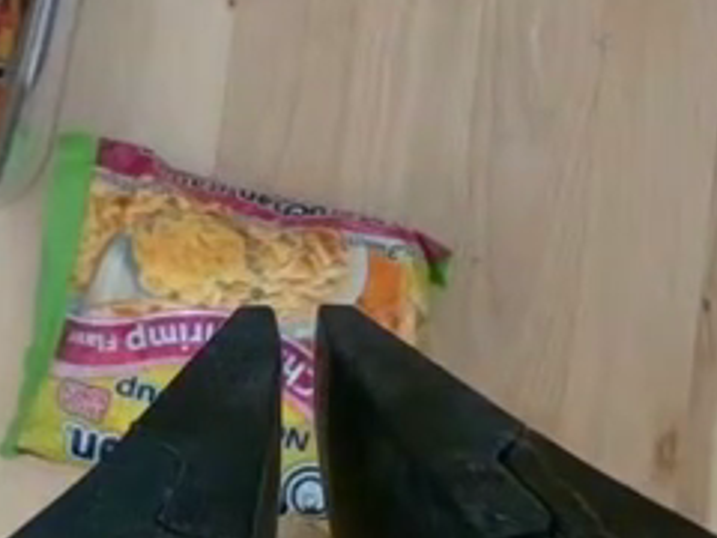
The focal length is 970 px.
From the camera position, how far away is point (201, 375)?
0.085 meters

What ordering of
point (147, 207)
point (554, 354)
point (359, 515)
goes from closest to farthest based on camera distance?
point (359, 515) < point (147, 207) < point (554, 354)

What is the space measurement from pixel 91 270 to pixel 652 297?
207mm

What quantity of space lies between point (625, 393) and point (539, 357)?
0.035 metres

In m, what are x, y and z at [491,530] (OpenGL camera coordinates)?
(0.008, -0.016, -0.063)

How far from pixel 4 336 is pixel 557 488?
1.026 feet

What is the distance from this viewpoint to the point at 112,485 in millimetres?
65

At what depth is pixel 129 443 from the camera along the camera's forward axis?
2.83 inches

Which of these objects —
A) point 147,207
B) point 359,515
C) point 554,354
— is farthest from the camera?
point 554,354

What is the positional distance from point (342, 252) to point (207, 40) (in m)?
0.097

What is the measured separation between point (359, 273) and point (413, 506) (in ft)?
0.844

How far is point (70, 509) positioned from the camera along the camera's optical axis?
0.062 meters

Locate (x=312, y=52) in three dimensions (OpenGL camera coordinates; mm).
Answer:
(-18, 81, -359)

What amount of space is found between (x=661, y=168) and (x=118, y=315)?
0.683 feet

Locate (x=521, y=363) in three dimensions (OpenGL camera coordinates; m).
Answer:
(0.058, -0.034, -0.373)

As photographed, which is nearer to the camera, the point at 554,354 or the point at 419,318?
the point at 419,318

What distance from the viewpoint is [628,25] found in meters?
0.376

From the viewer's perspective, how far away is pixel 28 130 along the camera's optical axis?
0.345m

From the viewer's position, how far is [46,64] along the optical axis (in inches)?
13.60

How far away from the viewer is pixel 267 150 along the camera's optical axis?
358 mm

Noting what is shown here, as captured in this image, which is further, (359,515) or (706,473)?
(706,473)

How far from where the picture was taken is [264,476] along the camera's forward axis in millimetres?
71
